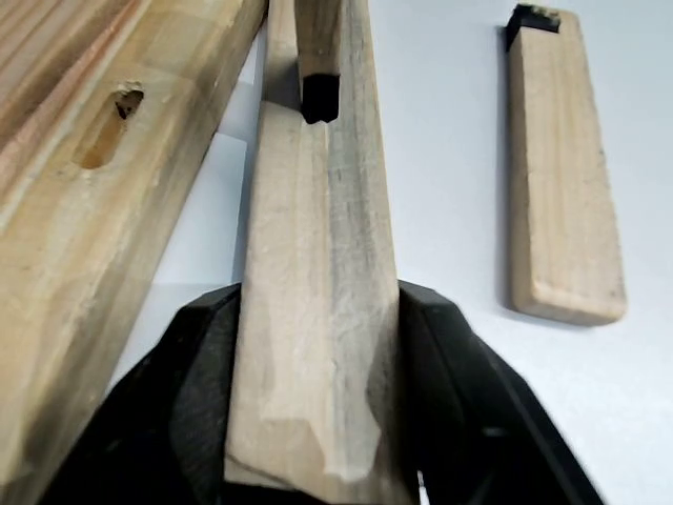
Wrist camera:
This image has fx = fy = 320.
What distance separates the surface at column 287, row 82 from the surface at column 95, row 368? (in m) 0.109 m
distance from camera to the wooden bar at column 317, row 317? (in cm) 8.3 cm
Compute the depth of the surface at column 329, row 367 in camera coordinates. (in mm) 78 mm
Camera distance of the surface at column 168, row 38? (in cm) 12.1 cm
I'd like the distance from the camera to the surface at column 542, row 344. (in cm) 10.4 cm
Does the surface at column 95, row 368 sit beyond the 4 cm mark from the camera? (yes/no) yes
